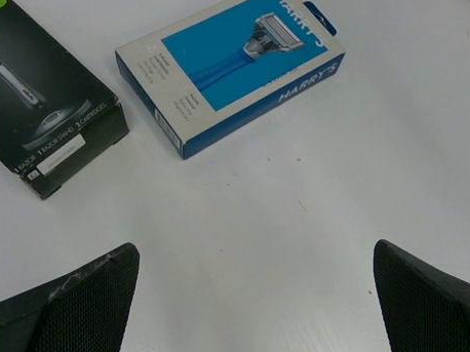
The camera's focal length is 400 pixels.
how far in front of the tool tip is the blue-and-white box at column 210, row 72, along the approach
239mm
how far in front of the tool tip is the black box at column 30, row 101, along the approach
174mm
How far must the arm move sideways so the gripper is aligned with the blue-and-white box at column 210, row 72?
left 39mm
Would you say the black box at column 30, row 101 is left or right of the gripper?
left
